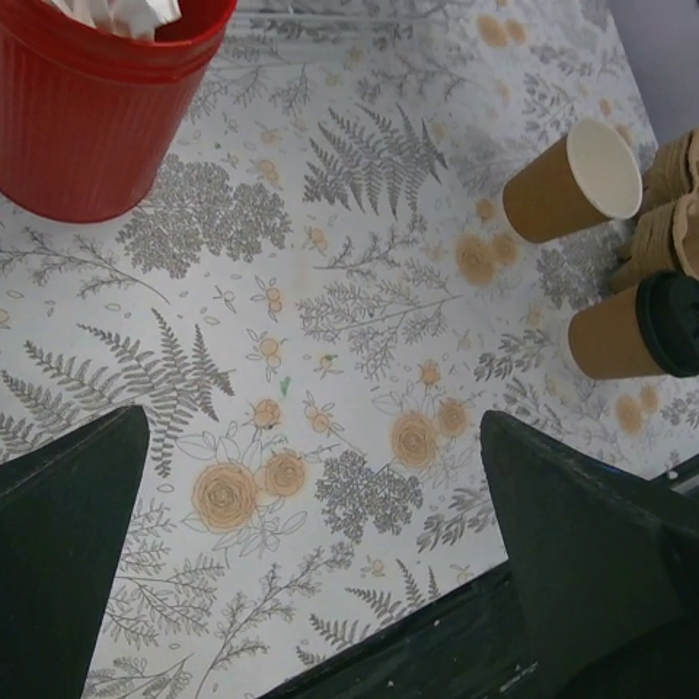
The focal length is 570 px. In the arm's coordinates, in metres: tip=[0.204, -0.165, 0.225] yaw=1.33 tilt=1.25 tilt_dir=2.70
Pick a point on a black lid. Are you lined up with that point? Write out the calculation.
Black lid: at (680, 321)
Spot straight below the gripper: (130, 486)
Offset right in the image ≈ 0.361 m
Offset up in the image ≈ 0.128 m
Image right, in the arm's axes = (cos(yaw), sin(yaw)) = (cos(1.33), sin(1.33)) = (0.238, 0.971)
Image up, in the arm's axes = (-sin(yaw), cos(yaw)) = (-0.971, 0.238)
Move = offset right · image right + offset up · image up = 0.361 · (0.238, 0.971) + 0.128 · (-0.971, 0.238) = (-0.038, 0.381) m
New position = tip + move = (0.204, -0.165) + (-0.038, 0.381) = (0.166, 0.216) m
Length of the move = √((-0.038)² + 0.381²) = 0.383 m
Lined up (within 0.02 m)? 0.383 ≥ 0.02, so no
